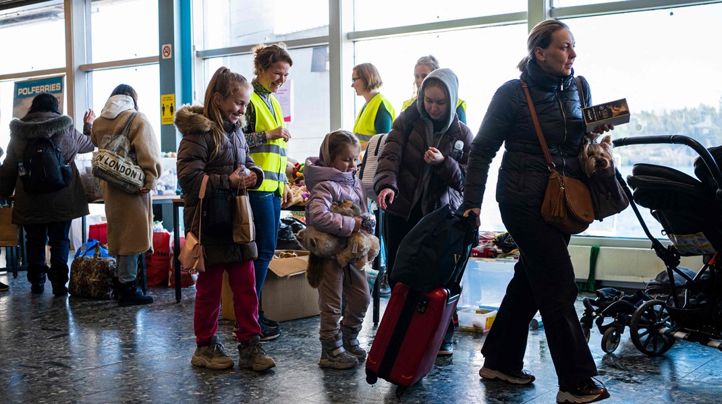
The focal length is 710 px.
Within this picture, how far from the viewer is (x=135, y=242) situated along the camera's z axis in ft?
16.0

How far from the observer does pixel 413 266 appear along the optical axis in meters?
2.65

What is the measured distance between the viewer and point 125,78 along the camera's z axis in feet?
30.0

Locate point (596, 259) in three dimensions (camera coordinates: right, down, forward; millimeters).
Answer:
(1804, 440, 5438)

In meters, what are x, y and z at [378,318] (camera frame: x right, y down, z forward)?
(0.11, 0.70, 4.24)

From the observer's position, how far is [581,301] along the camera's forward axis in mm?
4898

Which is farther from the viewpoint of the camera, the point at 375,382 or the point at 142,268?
the point at 142,268

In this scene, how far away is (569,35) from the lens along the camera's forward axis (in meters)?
2.62

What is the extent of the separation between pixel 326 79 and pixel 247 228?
4243 mm

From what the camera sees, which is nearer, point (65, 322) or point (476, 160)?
point (476, 160)

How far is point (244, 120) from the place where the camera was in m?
3.40

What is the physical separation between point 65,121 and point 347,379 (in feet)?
11.3

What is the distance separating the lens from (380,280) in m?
4.41

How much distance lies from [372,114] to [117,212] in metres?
1.88

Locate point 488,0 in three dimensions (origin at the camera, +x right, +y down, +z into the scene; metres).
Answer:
(1.10, -1.73, 6.09)

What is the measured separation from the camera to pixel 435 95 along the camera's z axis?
123 inches

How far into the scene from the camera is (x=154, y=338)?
12.8 ft

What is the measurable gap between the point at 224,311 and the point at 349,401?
1811mm

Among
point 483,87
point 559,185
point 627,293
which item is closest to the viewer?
point 559,185

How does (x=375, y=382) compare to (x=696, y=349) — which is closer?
(x=375, y=382)

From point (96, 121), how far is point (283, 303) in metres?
1.93

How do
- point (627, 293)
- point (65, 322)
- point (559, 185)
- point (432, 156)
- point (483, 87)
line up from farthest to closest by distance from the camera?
point (483, 87), point (627, 293), point (65, 322), point (432, 156), point (559, 185)

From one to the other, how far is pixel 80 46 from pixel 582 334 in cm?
855
